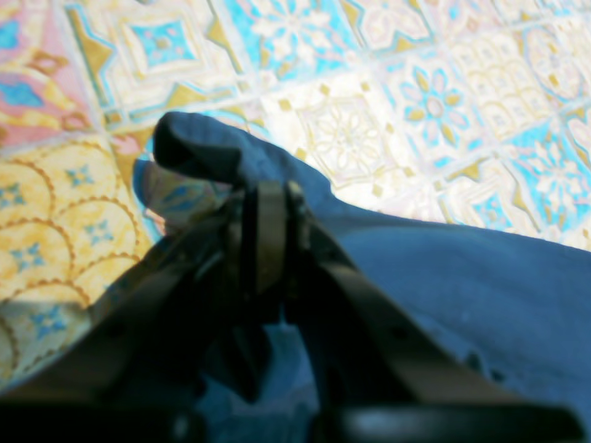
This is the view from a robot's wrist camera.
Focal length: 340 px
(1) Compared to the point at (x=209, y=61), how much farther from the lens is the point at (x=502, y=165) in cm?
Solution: Approx. 7.9 cm.
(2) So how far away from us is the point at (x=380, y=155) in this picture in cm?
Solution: Approx. 22.1 cm.
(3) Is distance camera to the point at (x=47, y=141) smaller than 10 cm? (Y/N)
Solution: N.
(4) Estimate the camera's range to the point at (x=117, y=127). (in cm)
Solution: Approx. 15.8 cm.
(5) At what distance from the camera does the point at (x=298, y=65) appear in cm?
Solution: Approx. 21.4 cm.
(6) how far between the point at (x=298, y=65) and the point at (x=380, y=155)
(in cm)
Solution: Approx. 7.8 cm.
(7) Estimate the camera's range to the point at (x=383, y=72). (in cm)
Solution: Approx. 24.3 cm.
